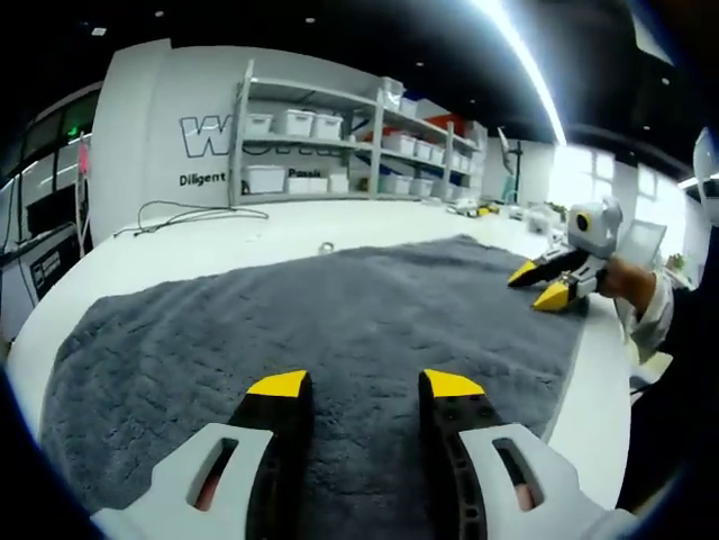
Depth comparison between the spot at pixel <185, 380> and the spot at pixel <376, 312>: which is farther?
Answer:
the spot at pixel <376, 312>
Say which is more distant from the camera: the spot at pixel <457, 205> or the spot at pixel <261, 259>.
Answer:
the spot at pixel <457, 205>
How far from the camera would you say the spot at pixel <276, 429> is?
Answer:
6.1 cm
